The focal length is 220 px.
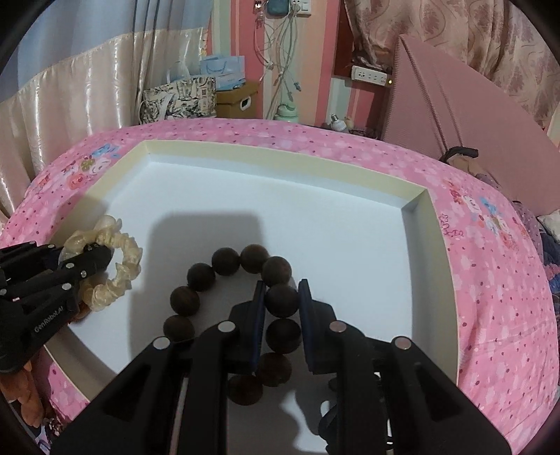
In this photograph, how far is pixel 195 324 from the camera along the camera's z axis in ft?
0.39

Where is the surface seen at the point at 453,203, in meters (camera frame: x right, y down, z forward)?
(0.209, -0.033, 0.198)

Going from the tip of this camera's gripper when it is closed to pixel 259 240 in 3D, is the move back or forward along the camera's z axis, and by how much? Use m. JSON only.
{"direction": "forward", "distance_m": 0.040}

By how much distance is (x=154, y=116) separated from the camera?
489 mm

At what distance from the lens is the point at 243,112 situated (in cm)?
72.1

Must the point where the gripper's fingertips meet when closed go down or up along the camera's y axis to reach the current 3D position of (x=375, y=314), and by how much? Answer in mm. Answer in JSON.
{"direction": "down", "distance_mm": 22}

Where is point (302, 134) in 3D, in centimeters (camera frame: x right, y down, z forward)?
(2.9, -12.5, 26.3)

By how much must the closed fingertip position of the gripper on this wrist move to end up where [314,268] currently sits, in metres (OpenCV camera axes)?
(0.023, -0.009, 0.027)

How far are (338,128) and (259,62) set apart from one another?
42.9 cm

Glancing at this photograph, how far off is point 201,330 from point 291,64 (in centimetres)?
89.3

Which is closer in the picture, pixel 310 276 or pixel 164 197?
pixel 310 276

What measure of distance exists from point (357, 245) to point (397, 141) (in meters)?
0.74

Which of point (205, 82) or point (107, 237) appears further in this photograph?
point (205, 82)

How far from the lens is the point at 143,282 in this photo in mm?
135

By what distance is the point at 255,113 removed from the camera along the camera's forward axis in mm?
817

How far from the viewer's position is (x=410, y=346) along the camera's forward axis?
0.06 meters

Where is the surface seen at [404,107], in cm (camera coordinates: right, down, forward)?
(45.0, -45.0, 59.9)

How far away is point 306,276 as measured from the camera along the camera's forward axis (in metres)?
0.15

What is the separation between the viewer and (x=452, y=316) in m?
0.10

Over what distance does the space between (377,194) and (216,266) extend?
0.524ft

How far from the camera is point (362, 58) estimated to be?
59.2 cm

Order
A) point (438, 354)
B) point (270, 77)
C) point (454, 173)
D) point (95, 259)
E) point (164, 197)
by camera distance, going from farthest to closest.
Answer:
1. point (270, 77)
2. point (454, 173)
3. point (164, 197)
4. point (95, 259)
5. point (438, 354)

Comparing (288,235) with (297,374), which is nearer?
(297,374)

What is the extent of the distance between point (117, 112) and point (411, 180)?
0.59 metres

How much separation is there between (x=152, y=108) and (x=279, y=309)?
2.180 ft

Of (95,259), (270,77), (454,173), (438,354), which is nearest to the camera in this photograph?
(438,354)

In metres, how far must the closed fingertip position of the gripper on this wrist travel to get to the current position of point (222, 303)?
0.04
